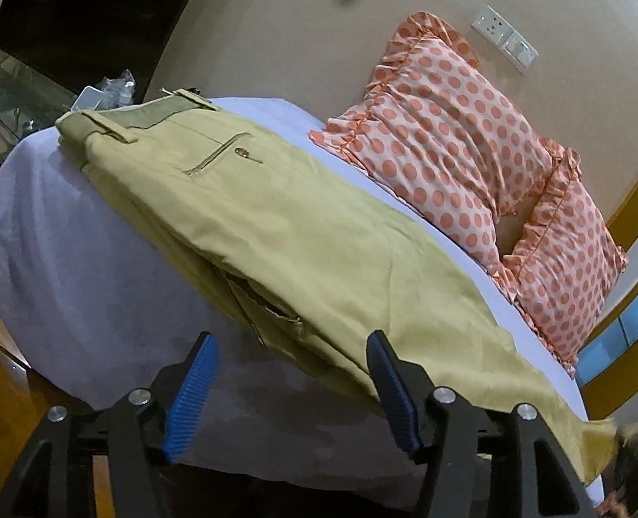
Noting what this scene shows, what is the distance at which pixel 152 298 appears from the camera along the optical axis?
166 mm

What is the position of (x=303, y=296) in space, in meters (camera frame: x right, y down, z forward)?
(-0.008, 0.019, 0.152)

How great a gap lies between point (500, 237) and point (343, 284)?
703mm

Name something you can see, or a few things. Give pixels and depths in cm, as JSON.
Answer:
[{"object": "bed", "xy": [64, 277], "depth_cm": 15.5}]

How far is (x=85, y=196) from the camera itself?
0.457 feet

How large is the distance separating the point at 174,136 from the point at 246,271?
0.441 feet

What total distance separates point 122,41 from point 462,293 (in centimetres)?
84.4

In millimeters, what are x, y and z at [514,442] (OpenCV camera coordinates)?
(52, 47, 55)

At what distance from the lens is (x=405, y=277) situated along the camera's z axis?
10.48 inches

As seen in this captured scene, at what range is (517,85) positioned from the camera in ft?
1.742

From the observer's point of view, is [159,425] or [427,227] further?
[427,227]

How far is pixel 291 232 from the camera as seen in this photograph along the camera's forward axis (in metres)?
0.195

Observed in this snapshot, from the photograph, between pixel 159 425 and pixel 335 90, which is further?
pixel 335 90

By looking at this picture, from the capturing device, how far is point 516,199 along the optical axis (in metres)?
0.610

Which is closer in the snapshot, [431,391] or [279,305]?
[431,391]

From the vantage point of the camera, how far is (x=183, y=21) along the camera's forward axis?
1.888ft

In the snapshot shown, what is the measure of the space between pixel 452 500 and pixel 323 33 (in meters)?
0.787

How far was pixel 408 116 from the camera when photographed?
51.8 cm
